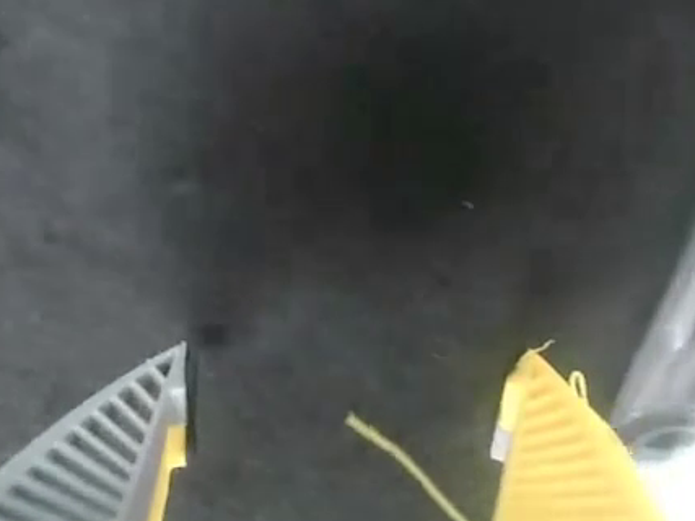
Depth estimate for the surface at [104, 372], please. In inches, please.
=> 5.4 inches
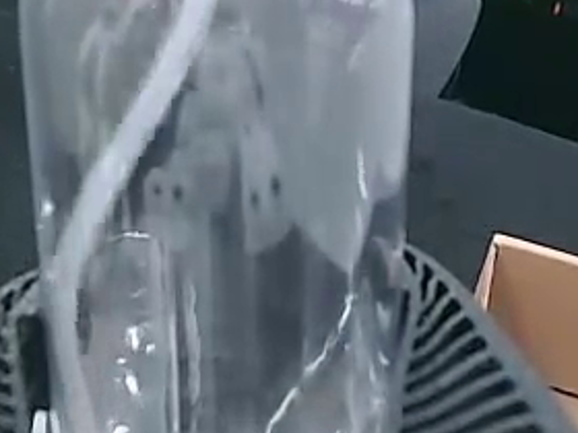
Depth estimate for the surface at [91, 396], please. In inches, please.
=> 5.5 inches
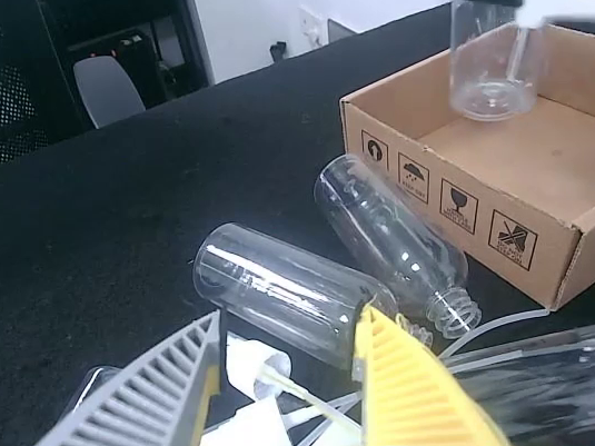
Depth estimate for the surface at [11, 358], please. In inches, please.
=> 11.3 inches
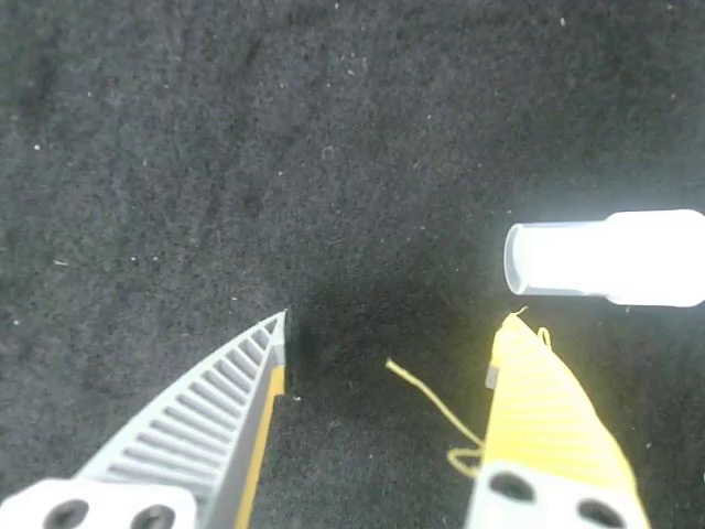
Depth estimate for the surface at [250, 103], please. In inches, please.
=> 5.1 inches
